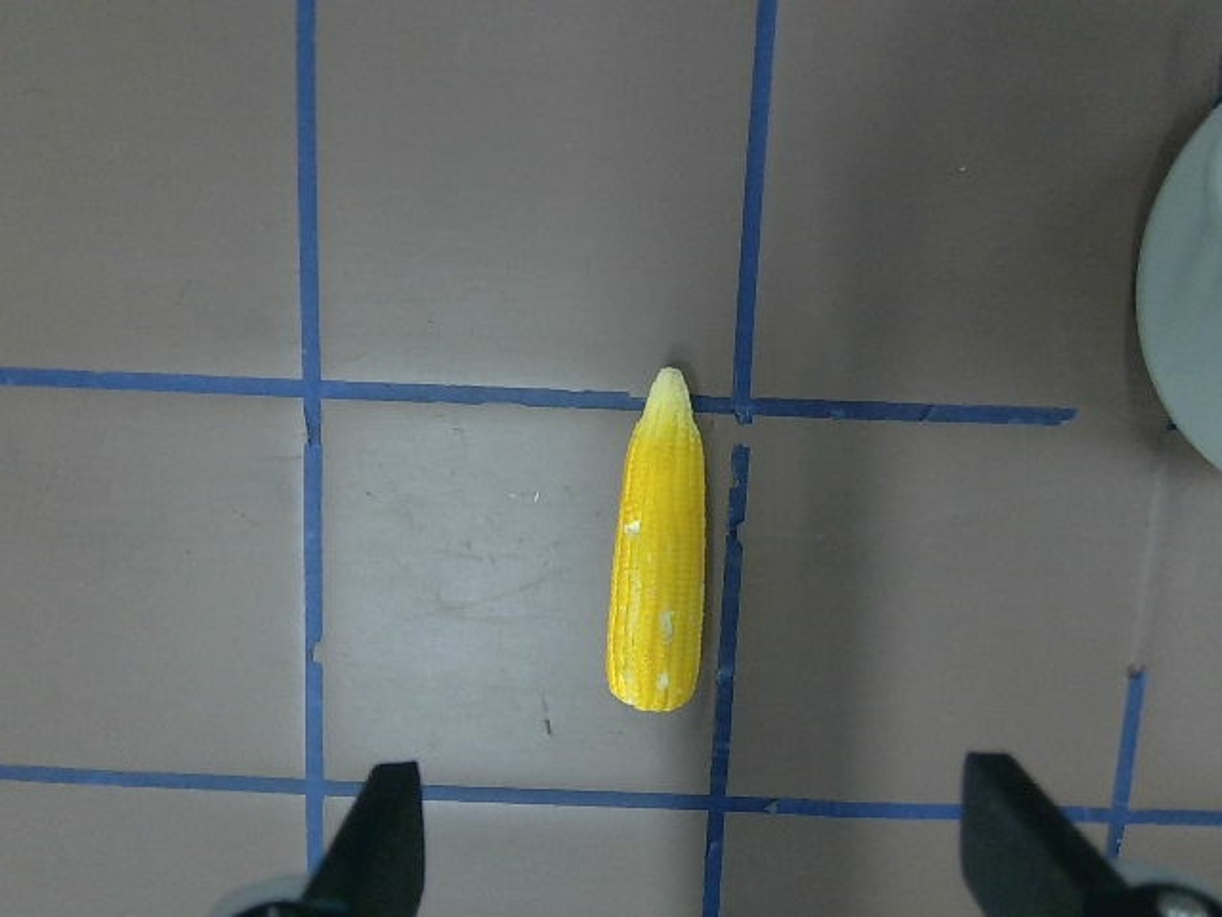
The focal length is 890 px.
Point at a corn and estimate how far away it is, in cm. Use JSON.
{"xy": [655, 619], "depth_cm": 45.5}
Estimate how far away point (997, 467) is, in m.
0.491
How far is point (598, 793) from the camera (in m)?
0.524
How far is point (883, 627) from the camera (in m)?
0.507
